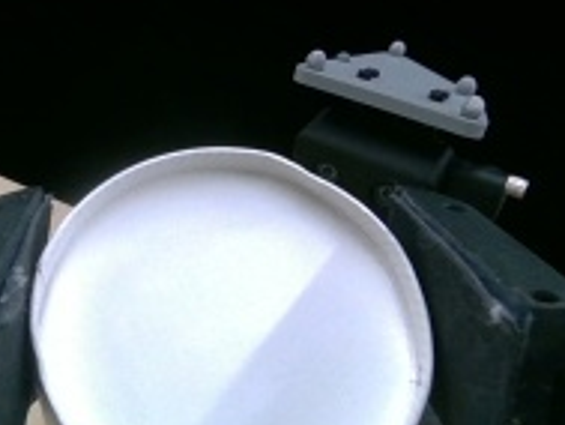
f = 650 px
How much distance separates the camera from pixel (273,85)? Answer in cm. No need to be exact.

Pixel (273,85) appears at a camera distance of 100 centimeters.

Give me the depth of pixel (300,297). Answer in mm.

Pixel (300,297) has a depth from the camera of 85 millimeters.

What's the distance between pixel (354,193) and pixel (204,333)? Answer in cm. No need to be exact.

Pixel (354,193) and pixel (204,333) are 13 centimeters apart.

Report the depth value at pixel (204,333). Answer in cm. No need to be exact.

From the lens, pixel (204,333) is about 8 centimeters away.

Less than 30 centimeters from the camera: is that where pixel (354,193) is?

yep

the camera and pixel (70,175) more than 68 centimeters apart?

yep

